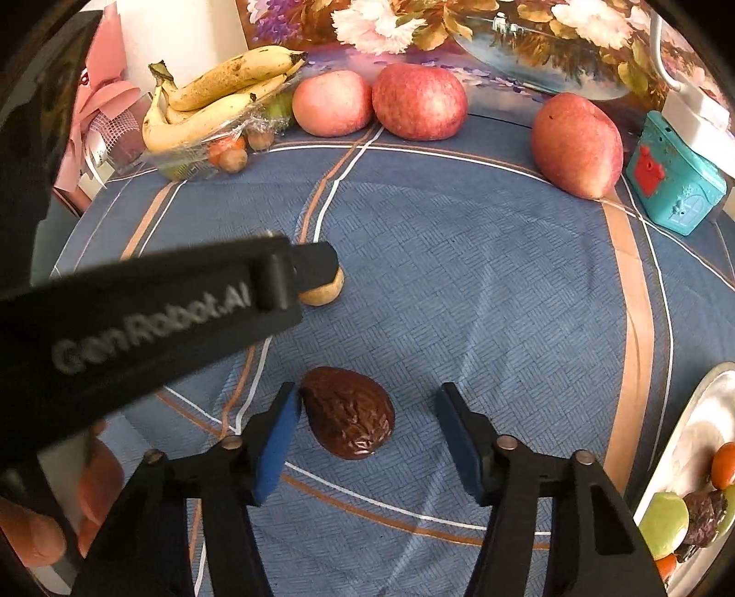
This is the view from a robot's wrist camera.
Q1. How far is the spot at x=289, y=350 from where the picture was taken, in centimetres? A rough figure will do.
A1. About 14 centimetres

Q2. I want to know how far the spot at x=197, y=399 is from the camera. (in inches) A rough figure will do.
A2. About 5 inches

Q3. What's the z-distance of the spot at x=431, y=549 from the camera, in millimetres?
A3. About 93 millimetres

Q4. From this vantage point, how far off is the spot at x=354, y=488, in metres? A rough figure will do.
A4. About 0.11 metres

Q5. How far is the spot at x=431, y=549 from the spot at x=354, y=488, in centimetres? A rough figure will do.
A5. About 5 centimetres

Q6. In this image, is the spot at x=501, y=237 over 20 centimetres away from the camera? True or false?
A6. False

